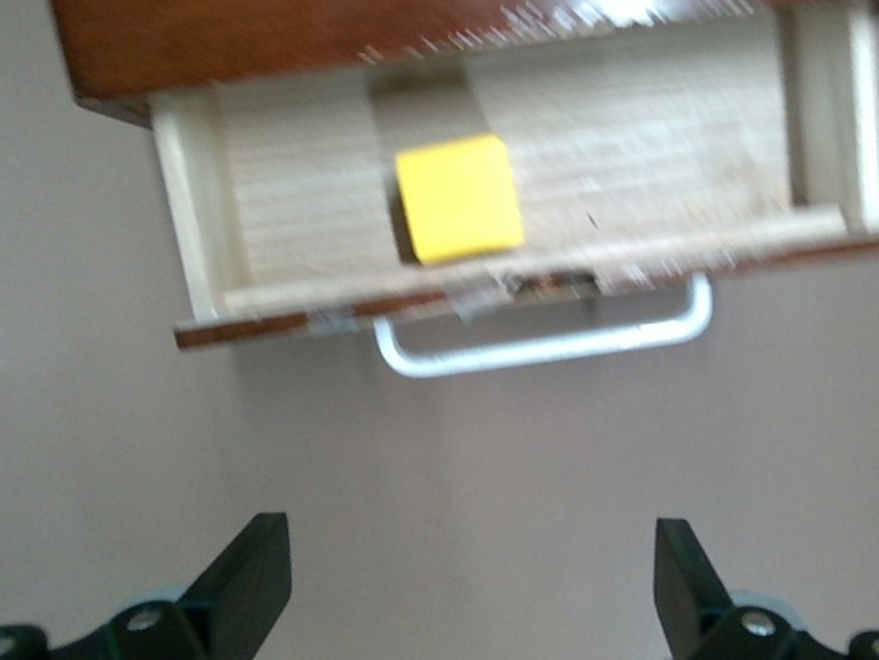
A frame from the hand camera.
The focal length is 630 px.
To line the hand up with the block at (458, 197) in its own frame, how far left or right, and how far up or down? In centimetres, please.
Move the gripper 1.6 centimetres to the left and 9.5 centimetres up.
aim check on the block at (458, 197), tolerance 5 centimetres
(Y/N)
N.
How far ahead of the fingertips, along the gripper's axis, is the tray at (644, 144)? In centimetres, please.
Around 18.7 centimetres to go.
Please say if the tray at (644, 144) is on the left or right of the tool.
Right, as far as I can tell.
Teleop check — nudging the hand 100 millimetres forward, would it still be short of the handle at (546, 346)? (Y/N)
Y.
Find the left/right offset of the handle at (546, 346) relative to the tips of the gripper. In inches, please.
Best guess: 1.1 inches to the right.
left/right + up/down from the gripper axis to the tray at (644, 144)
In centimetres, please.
To center the tray at (644, 144) on the tool axis, the gripper moves 8.0 centimetres to the right and 12.7 centimetres up.
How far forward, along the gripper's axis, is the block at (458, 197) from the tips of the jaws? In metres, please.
Approx. 0.134 metres.
